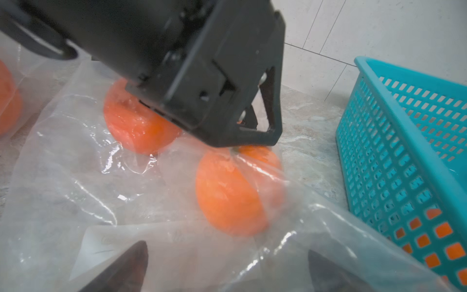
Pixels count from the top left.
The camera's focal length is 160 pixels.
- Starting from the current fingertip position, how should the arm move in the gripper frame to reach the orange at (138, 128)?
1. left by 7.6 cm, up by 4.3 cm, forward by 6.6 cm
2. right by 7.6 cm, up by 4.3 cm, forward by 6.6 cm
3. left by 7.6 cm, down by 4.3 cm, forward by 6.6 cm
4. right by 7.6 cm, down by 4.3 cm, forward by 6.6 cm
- 1.
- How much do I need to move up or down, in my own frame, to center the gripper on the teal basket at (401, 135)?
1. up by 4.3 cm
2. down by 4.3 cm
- 1.
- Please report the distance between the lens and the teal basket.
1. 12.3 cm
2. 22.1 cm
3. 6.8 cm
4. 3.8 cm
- 1.
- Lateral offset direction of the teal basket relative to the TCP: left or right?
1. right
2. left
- 1.
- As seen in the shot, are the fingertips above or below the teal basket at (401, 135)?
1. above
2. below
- 2.
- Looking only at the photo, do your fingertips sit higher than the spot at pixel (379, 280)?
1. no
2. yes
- 2.
